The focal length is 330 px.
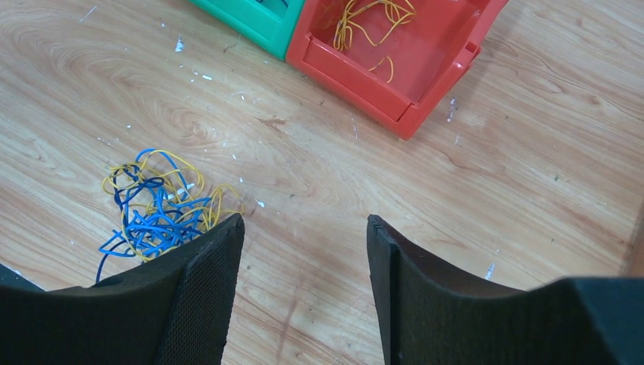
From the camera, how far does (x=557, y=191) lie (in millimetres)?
277

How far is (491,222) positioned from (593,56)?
0.198m

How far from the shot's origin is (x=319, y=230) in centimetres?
26.3

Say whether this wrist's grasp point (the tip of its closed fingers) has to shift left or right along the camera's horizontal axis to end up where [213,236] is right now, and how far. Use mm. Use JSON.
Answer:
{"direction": "left", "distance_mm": 30}

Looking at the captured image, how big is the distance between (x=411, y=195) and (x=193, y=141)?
189mm

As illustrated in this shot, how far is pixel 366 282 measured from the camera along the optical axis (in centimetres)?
25.4

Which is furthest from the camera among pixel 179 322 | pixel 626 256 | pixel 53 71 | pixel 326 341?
pixel 53 71

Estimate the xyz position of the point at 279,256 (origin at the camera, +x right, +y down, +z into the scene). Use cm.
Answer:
(-3.1, 6.0, 25.7)

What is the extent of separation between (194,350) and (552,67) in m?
0.368

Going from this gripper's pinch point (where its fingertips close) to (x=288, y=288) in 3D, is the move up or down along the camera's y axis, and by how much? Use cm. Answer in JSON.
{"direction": "down", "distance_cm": 6.4}

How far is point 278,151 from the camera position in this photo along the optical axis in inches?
10.90

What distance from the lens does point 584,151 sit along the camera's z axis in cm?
28.6

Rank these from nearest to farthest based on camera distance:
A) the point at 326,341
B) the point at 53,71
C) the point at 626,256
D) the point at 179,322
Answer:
the point at 179,322 < the point at 326,341 < the point at 626,256 < the point at 53,71

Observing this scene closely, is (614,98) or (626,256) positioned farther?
(614,98)

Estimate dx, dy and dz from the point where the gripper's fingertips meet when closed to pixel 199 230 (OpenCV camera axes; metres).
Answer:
(-0.081, 0.017, 0.089)

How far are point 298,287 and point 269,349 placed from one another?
49 millimetres

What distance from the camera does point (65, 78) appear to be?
0.286 meters

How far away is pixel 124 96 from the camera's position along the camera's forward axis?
0.932 ft

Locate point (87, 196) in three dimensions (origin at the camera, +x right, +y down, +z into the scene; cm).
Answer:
(-18.8, 1.3, 26.3)

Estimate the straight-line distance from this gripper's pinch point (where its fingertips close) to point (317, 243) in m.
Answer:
0.116

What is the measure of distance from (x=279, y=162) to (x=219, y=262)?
0.171m

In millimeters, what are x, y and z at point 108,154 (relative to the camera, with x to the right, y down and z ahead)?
(-177, -22, 272)

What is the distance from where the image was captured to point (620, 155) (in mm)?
286

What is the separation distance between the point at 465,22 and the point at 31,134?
1.308 feet

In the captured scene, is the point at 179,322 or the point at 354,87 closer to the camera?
the point at 179,322

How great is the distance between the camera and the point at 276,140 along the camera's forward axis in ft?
0.916

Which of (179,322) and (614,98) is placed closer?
(179,322)
